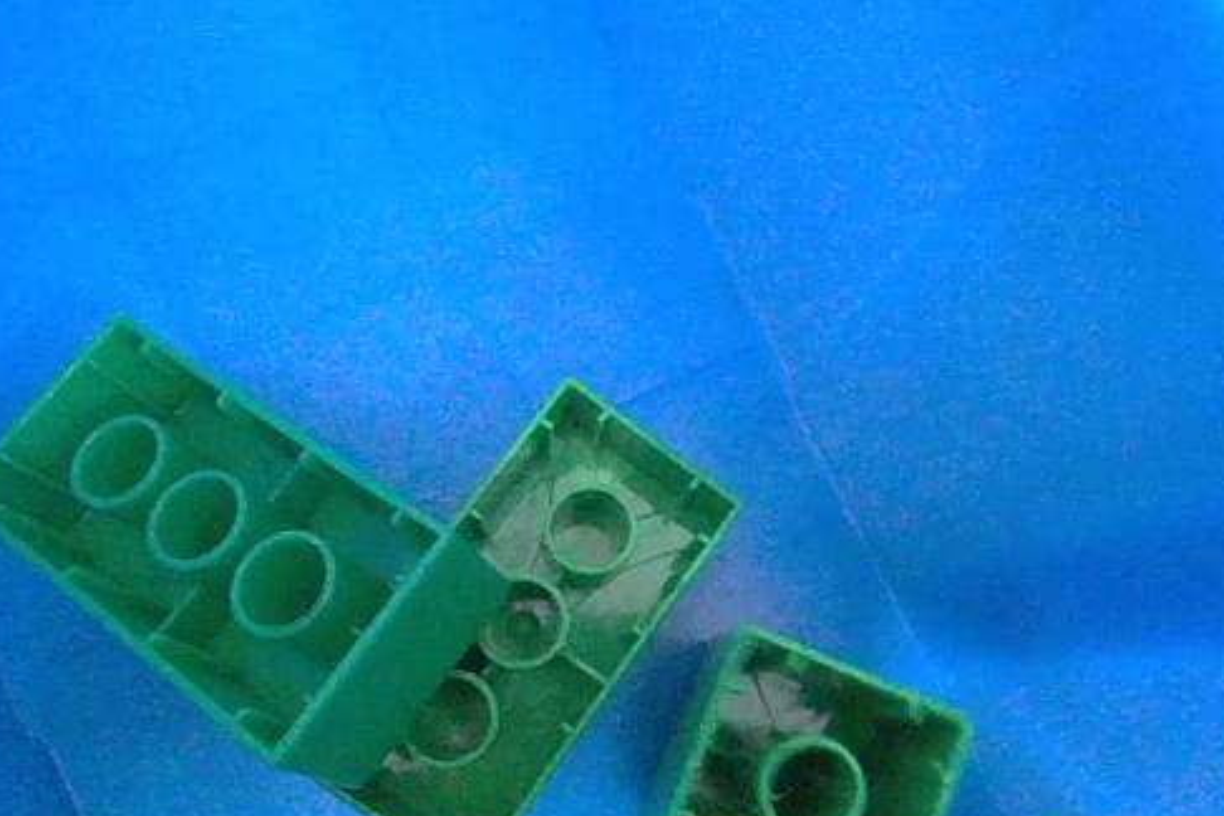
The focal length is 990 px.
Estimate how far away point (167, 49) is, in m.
0.156
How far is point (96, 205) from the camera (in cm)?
15.1
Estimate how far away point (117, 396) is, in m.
0.132
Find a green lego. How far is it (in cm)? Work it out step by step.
Location: (311, 608)
Edges: (53, 385), (429, 702)
Apparent size = √((429 - 53)² + (702 - 385)²) = 492 px
Physical size ≈ 6.5 cm
Distance = focal length × physical size / apparent size = 990 × 6.5 / 492 = 13.1 cm
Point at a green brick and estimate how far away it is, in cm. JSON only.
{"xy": [595, 520], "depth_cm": 14.4}
